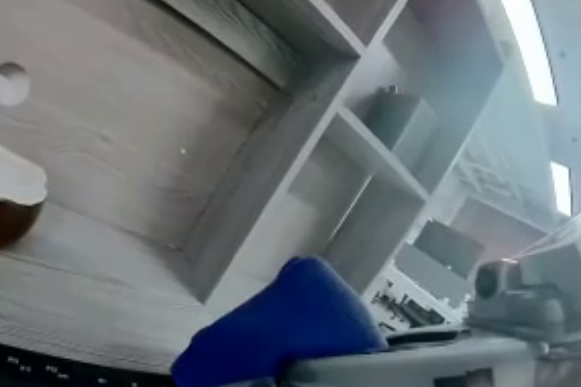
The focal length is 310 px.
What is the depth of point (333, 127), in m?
0.39
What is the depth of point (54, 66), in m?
0.28
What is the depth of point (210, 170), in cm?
42.4
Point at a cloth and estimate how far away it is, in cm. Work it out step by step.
Position in the image: (278, 314)
Edge pixels: (190, 343), (360, 299)
Size in the image = sqrt((360 - 190)^2 + (343 - 299)^2) = 176 px
True size: about 8.8 cm
Depth = focal length * true size / size in the image = 310 * 8.8 / 176 = 15.5 cm
